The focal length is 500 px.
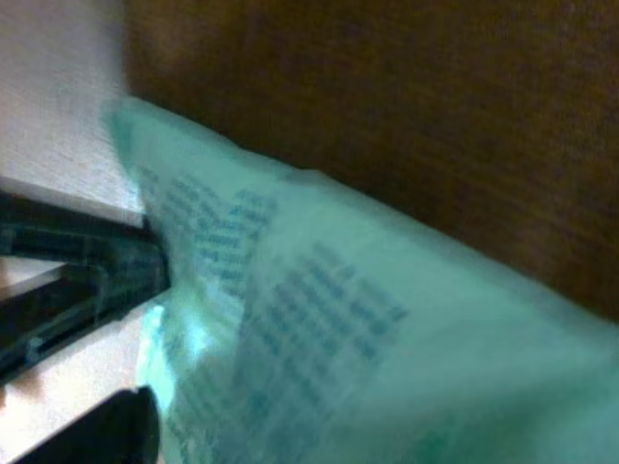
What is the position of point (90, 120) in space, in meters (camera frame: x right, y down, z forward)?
(-0.064, -0.033, 0.145)

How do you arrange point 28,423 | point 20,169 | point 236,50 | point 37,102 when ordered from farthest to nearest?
point 28,423
point 20,169
point 37,102
point 236,50

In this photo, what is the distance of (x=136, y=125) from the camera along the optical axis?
122 millimetres

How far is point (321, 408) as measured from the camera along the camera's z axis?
77 mm

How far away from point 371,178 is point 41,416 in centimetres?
27.7

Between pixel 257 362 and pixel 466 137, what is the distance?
5.4cm

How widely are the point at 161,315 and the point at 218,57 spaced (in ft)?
0.200

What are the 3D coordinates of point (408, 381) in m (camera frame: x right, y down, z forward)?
(0.015, 0.022, 0.072)

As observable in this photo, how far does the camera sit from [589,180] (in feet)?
0.249

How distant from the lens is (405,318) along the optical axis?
7.4cm

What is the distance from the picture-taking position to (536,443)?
7.2 centimetres

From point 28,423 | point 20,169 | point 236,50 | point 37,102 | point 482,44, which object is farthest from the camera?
point 28,423

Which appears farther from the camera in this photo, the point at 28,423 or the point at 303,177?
the point at 28,423

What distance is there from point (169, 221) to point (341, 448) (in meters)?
0.064

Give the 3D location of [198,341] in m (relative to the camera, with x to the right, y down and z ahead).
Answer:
(-0.023, 0.023, 0.104)

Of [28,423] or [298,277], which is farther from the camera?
[28,423]

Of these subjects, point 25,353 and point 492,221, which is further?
point 25,353

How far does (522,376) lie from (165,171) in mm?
85

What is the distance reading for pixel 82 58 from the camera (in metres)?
0.136

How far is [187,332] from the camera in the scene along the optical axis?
0.354 feet

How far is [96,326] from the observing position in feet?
0.383

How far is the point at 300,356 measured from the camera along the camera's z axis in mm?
81

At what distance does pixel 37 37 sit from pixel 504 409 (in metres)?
0.154
